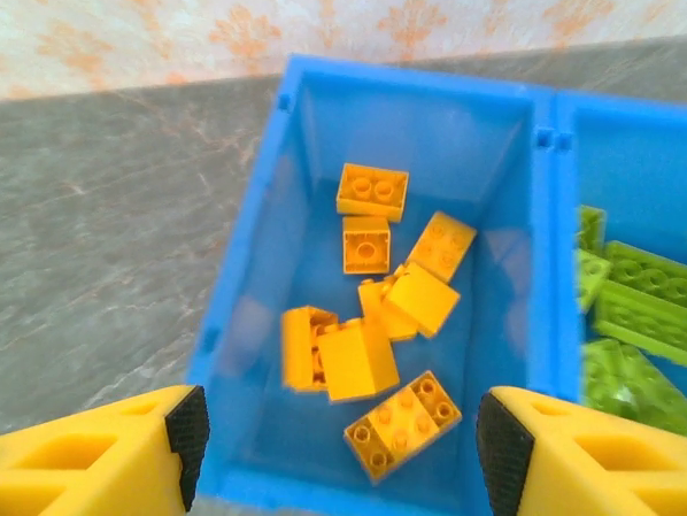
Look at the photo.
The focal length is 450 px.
| gripper line-up move for the blue bin @ (473, 139) (cm; use signs: + is right and up) | (8.1, 0.6) |
| range to the green lego @ (660, 277) from gripper tips (cm) | 29.3 |
| lateral correction for the lime-green lego @ (660, 326) (cm; use signs: + is right) | 20.2 |
